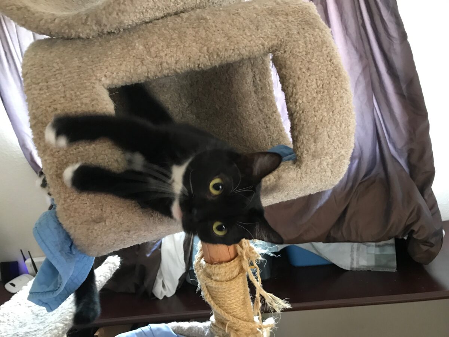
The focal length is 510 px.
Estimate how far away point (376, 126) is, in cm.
107.5
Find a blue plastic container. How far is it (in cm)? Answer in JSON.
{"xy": [304, 257], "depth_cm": 119.7}
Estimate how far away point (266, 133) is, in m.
0.760
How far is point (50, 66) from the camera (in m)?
0.574
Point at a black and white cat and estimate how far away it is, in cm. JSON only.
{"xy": [168, 175], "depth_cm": 61.8}
